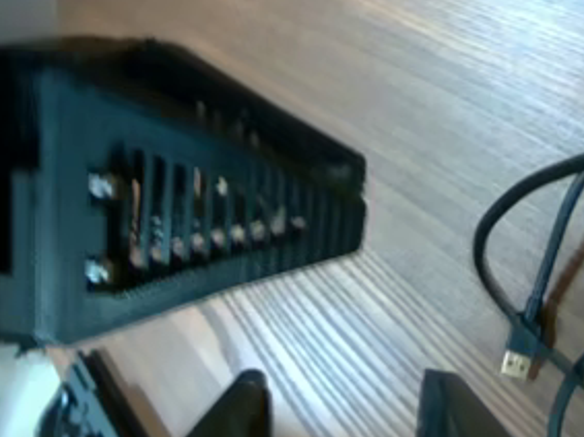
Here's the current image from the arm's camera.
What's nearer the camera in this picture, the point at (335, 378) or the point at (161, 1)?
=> point at (335, 378)
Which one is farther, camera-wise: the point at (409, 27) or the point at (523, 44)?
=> point at (409, 27)
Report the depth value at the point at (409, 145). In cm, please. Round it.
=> 38
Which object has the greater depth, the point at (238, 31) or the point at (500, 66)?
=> point at (238, 31)
